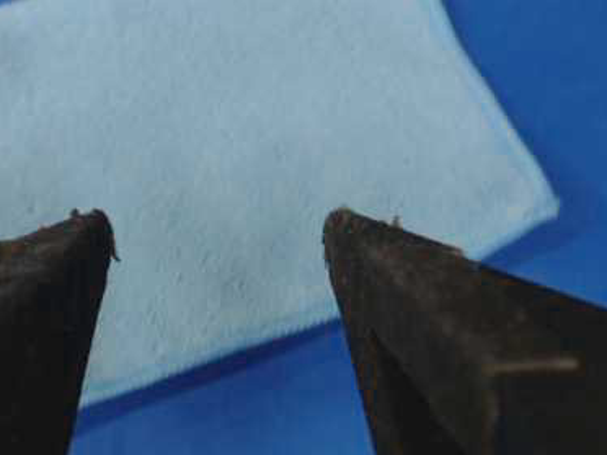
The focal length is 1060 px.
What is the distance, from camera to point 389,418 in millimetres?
128

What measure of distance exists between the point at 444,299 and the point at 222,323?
8.31 inches

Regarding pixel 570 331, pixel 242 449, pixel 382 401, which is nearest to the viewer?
pixel 570 331

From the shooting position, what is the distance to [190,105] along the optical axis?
352 mm

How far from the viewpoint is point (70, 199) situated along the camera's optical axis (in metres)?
0.327

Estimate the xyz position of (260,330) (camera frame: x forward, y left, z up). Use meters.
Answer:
(0.318, 0.013, -0.031)

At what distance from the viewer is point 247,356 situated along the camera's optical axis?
0.324 metres

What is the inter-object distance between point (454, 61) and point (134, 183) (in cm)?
11.7

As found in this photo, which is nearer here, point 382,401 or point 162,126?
point 382,401

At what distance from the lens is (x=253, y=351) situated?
0.324 meters

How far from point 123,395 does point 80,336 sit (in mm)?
188

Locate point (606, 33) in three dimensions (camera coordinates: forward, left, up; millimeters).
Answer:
(379, -105, 68)

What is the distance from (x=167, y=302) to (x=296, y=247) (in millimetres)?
44

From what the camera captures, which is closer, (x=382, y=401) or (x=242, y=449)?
(x=382, y=401)

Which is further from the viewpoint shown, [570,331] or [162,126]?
[162,126]

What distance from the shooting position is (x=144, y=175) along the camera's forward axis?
33.6 centimetres

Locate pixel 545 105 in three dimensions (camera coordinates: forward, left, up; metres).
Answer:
(0.366, -0.082, 0.041)

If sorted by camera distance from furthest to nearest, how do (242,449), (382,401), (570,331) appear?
(242,449), (382,401), (570,331)

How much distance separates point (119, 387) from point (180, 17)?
0.137 meters

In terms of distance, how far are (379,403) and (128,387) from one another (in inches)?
7.40

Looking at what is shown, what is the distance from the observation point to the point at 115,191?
0.331 m

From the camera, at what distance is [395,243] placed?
5.23 inches

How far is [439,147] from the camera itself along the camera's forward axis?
348mm
